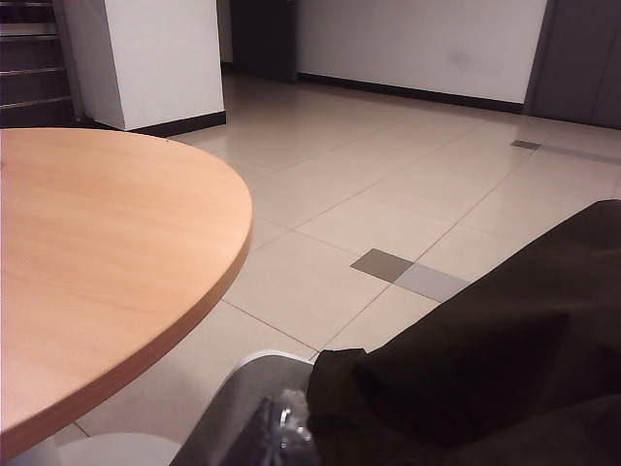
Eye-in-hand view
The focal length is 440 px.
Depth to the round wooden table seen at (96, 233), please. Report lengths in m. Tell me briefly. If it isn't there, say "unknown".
Roughly 0.49 metres.
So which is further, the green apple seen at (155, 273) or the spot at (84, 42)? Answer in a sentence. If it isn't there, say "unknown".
unknown
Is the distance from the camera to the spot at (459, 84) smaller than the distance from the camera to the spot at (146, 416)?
no
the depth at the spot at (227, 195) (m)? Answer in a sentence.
The depth is 0.59 metres.
